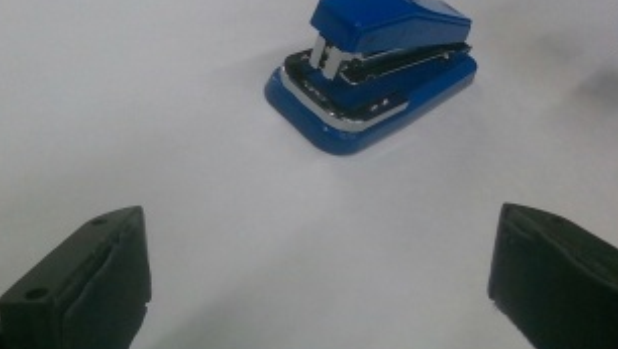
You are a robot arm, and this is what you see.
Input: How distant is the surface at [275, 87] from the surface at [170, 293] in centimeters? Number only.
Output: 11.3
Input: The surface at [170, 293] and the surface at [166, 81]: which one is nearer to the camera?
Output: surface at [170, 293]
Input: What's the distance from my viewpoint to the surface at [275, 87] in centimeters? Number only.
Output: 21.3
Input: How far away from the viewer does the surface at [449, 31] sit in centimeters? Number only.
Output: 23.9
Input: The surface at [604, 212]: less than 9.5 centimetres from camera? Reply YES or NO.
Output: NO.
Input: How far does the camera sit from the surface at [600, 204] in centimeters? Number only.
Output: 23.5
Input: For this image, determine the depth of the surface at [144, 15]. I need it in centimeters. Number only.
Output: 23.8
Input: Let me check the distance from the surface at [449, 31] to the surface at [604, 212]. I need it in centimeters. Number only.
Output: 12.2
